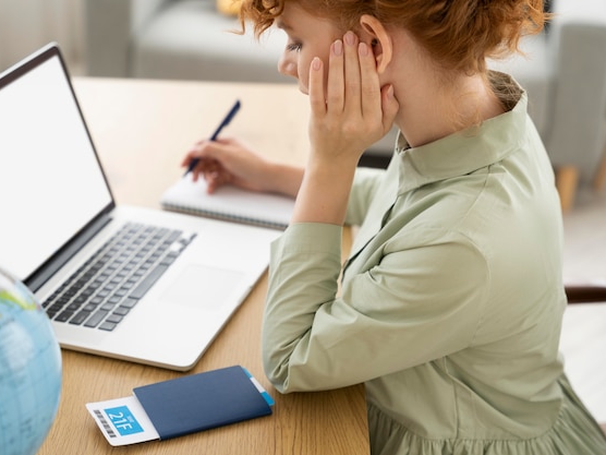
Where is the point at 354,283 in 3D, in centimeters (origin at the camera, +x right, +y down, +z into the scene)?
(6, 6, 102)

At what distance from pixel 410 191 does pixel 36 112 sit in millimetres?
535

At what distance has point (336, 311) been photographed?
3.32 ft

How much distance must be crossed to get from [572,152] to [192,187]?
1.77 m

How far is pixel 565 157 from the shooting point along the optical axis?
2868 mm

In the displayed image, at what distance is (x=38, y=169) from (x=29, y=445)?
21.3 inches

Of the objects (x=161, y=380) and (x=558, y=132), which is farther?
(x=558, y=132)

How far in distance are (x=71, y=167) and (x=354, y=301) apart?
520 millimetres

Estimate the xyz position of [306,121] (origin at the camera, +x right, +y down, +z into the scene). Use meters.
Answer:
(0.01, -0.20, 1.68)

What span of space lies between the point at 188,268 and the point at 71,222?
19cm

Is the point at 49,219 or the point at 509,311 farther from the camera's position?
the point at 49,219

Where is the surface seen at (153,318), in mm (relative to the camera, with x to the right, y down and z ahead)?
(-191, 115, 1129)

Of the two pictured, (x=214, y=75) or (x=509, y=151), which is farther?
(x=214, y=75)

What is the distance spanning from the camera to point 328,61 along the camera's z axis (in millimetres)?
1035

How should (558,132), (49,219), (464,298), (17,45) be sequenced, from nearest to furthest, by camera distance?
(464,298), (49,219), (558,132), (17,45)

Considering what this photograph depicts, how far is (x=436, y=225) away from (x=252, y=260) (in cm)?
37

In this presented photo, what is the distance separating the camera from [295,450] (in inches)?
36.7

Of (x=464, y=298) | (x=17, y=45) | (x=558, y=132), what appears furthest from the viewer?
(x=17, y=45)

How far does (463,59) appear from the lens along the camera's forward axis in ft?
3.21

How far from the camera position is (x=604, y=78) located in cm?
274

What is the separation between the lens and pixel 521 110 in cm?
108

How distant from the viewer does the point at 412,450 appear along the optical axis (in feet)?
3.49

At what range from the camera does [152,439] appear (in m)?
0.93
